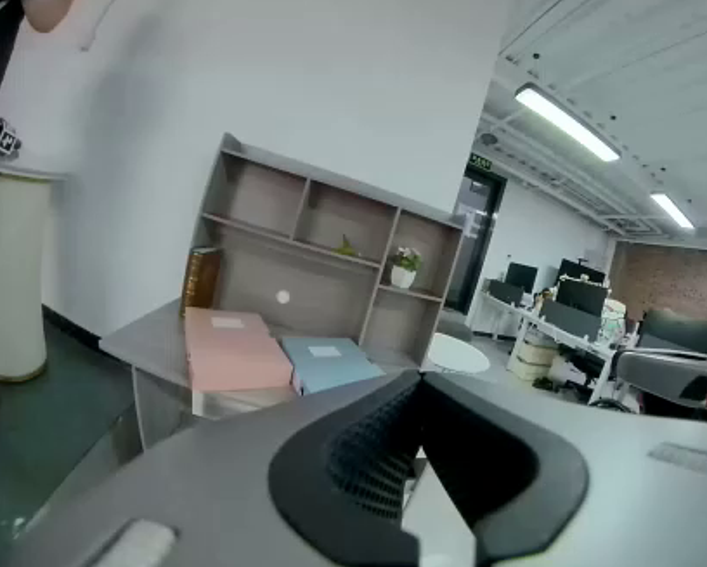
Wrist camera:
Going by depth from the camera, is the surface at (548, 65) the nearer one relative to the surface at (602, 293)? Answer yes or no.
yes

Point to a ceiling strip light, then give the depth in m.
(567, 123), 1.33 meters

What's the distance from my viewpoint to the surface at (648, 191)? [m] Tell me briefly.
Roughly 1.79 meters from the viewpoint.

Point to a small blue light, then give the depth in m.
I can't see the small blue light here.

